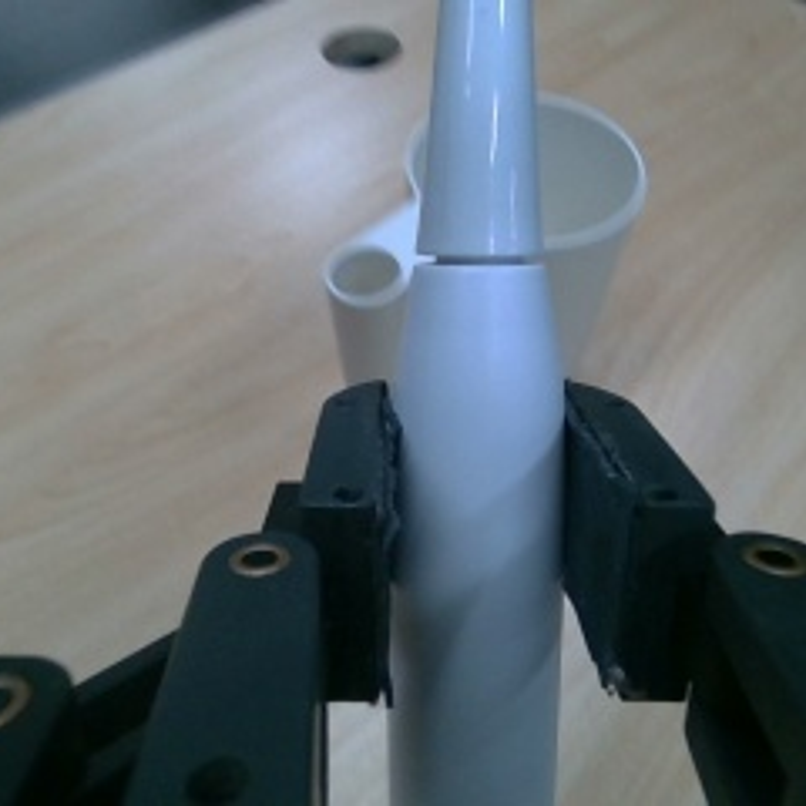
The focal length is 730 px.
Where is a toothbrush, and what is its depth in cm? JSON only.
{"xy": [478, 384], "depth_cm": 9.0}
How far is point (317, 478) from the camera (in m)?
0.079
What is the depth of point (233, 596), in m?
0.065
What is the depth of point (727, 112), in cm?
40.7
